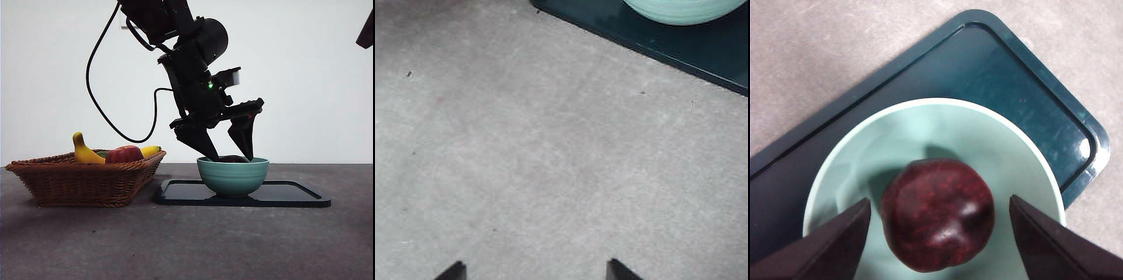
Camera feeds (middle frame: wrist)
in-plane offset from the gripper's centerline to the bowl seen at <692, 2> = right: 10cm; up: 7cm
the bowl seen at <692, 2> offset from the jaw tips along pointing direction = 19cm
